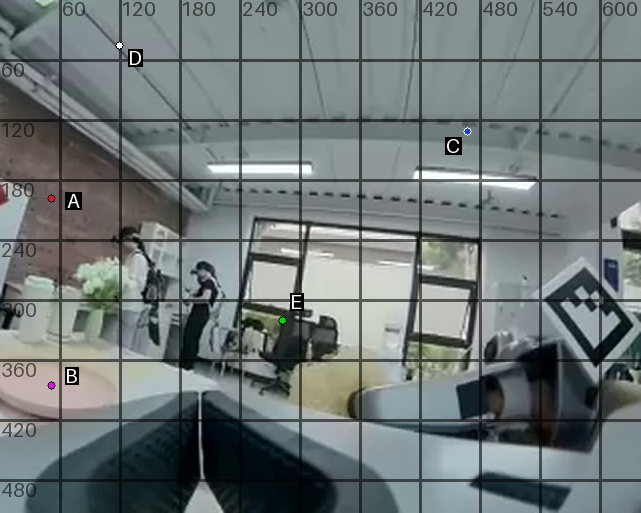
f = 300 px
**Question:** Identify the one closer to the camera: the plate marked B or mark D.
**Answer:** the plate marked B

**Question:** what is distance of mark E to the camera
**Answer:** Looks like 446 centimetres.

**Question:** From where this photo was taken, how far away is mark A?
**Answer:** It's about 215 centimetres away.

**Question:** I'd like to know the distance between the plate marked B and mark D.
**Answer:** roughly 262 centimetres

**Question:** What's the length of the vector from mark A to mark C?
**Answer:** It's about 402 centimetres.

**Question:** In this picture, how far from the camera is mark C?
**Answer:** I'd say 274 centimetres.

